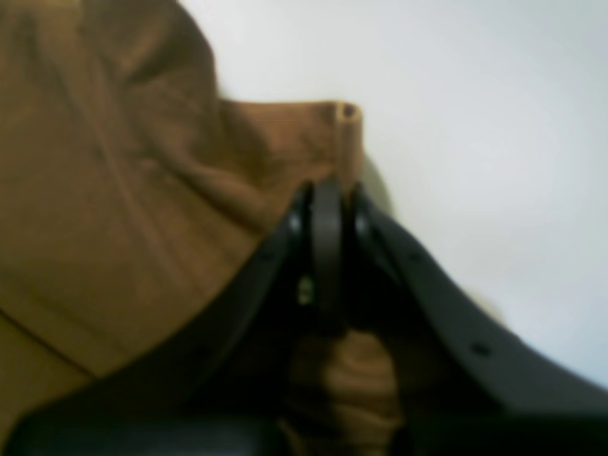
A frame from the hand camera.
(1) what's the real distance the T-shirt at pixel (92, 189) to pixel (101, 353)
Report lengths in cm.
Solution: 6 cm.
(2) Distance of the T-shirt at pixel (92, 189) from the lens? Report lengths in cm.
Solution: 13 cm.
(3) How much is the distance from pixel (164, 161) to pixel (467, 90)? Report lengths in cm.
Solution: 12 cm.
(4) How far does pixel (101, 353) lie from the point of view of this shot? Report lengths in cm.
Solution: 13 cm.
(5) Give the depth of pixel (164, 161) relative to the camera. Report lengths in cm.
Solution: 13 cm.
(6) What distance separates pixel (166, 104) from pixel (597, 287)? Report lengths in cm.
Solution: 18 cm.
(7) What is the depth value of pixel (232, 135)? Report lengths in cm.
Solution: 13 cm.
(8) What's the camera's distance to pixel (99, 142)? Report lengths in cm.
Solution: 13 cm.
